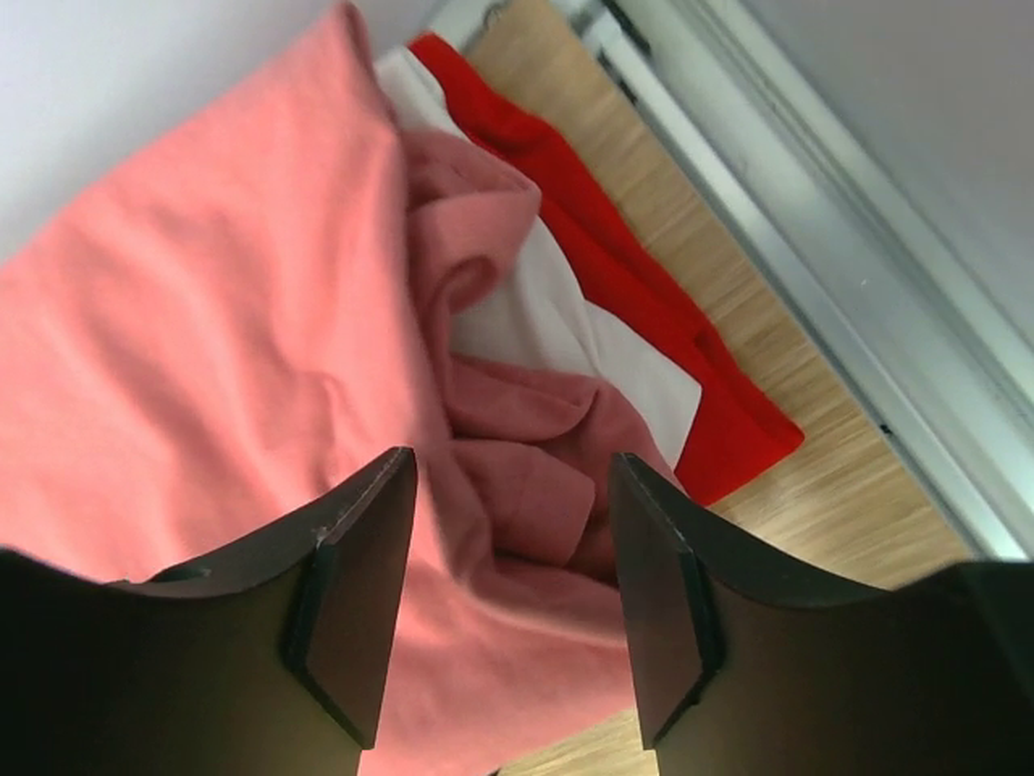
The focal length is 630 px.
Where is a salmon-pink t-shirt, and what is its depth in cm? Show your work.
Location: (193, 325)
Edges: (123, 164), (544, 746)
Apparent size = sqrt((544 - 123)**2 + (746 - 164)**2) = 718 px
Real size ~ 21.0 cm
Depth = focal length * real size / apparent size = 630 * 21.0 / 718 = 18.4 cm
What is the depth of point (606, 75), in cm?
22.8
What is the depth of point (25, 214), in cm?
22.7
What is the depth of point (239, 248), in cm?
18.0
